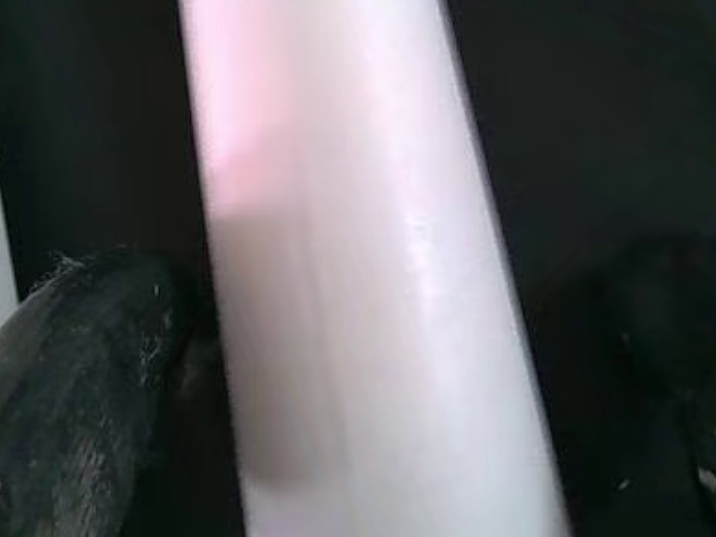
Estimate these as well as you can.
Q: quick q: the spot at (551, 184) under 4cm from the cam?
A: no
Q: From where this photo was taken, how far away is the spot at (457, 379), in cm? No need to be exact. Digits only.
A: 8
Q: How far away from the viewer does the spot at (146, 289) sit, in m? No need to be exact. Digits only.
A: 0.09
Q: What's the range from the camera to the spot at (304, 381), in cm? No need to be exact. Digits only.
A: 8
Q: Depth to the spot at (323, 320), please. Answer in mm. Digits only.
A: 82
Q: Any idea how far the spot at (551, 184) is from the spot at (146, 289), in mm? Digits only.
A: 56
